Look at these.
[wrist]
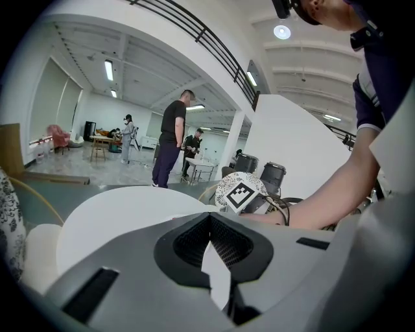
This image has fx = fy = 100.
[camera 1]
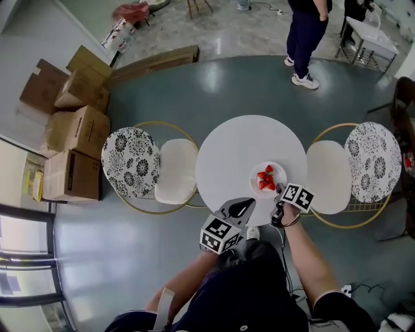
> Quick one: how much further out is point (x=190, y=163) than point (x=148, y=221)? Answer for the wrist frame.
204 centimeters
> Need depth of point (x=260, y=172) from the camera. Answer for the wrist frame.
311 centimeters
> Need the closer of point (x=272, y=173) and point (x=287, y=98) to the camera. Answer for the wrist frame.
point (x=272, y=173)
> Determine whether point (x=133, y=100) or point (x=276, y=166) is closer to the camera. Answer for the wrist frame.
point (x=276, y=166)
